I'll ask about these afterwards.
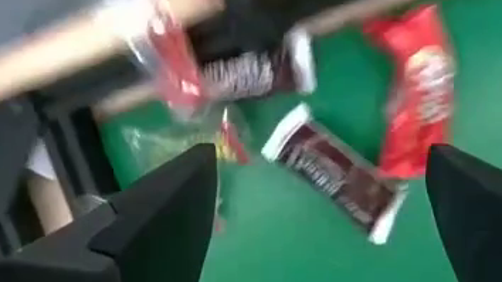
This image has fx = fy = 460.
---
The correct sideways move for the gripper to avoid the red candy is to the left.
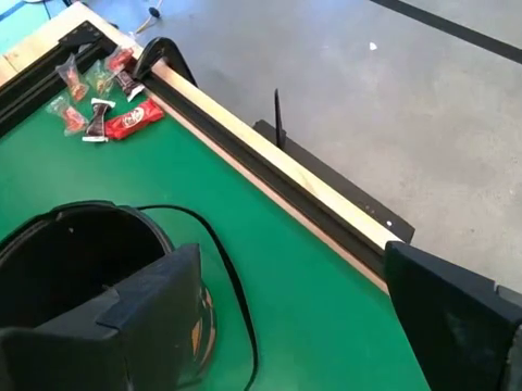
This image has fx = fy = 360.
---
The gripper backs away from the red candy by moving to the right.
